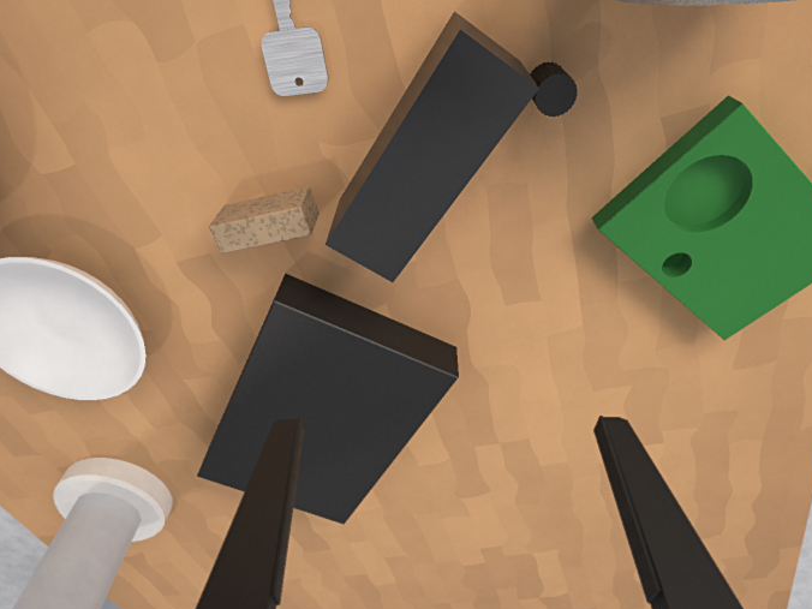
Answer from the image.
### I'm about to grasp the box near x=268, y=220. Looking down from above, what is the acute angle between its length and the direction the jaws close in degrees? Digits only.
13

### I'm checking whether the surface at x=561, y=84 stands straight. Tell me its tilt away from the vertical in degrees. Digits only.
90

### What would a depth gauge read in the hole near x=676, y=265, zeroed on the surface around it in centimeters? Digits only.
1

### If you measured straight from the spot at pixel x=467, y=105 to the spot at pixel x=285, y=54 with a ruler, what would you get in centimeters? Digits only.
10

